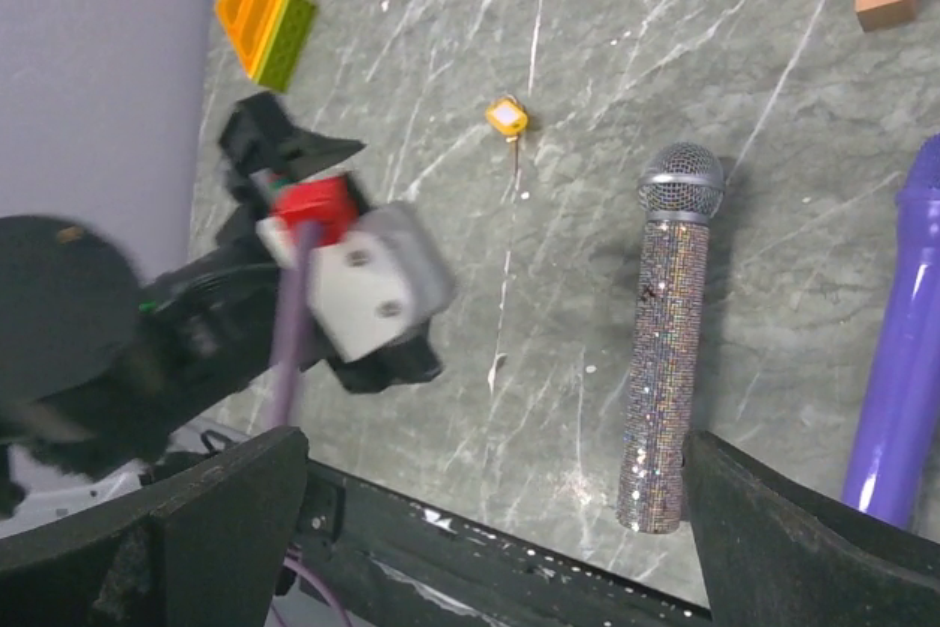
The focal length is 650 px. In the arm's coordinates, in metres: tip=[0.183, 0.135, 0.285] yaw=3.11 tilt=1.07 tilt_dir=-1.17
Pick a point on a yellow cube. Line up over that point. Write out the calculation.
Yellow cube: pixel (509, 120)
Where the gripper would land: (807, 408)
Gap right in the picture ≈ -0.201 m
Gap up in the picture ≈ 0.212 m
Picture right, in the arm's axes = (cos(yaw), sin(yaw)) = (cos(3.11), sin(3.11)) = (-1.000, 0.032)
Picture up, in the arm's axes = (-sin(yaw), cos(yaw)) = (-0.032, -1.000)
Move = gap right · picture right + gap up · picture up = -0.201 · (-1.000, 0.032) + 0.212 · (-0.032, -1.000) = (0.194, -0.218) m
Target = tip + move = (0.183, 0.135) + (0.194, -0.218) = (0.377, -0.083) m
Length of the move = √(0.194² + (-0.218)²) = 0.292 m
Lined up already (within 0.02 m)? 0.292 ≥ 0.02, so no
